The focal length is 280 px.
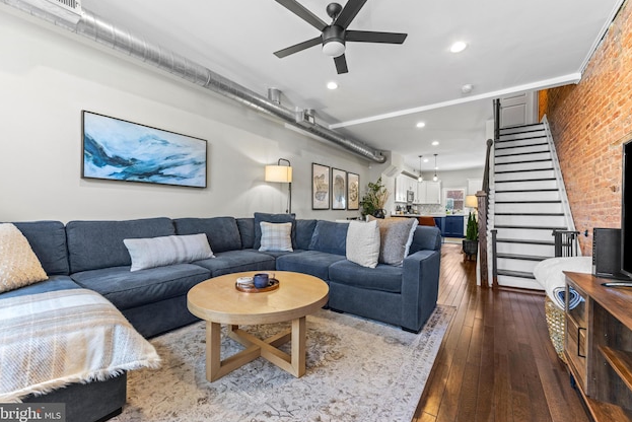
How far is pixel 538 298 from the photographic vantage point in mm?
3200

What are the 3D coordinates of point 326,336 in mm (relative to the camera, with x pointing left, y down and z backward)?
(-80, 988, -2191)

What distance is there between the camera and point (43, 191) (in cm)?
242

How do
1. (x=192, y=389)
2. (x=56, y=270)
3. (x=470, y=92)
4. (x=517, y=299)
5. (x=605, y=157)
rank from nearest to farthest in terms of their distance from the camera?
1. (x=192, y=389)
2. (x=56, y=270)
3. (x=605, y=157)
4. (x=517, y=299)
5. (x=470, y=92)

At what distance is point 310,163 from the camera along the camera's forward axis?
555cm

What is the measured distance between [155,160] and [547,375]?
12.7 ft

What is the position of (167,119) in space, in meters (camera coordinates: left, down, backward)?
(1.72, -1.07, -3.24)

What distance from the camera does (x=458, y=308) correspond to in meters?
2.88

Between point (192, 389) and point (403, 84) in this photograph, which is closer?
point (192, 389)

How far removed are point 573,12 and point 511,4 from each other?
2.04ft

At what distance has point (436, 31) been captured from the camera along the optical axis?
2566 mm

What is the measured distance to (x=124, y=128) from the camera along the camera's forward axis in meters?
2.85

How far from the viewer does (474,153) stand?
303 inches

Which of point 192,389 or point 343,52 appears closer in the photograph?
point 192,389

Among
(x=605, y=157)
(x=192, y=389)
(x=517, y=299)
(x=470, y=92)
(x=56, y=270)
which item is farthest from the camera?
(x=470, y=92)

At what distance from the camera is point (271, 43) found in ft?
9.12

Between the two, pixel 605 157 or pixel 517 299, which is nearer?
pixel 605 157

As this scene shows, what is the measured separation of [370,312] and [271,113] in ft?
9.50

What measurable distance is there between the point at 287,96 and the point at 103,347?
370 cm

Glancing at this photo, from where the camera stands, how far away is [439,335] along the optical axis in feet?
7.39

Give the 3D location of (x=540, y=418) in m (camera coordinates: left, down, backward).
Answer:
(-1.11, 1.02, -1.36)

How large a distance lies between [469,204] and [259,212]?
6.73 metres

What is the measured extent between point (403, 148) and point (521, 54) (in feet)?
14.1
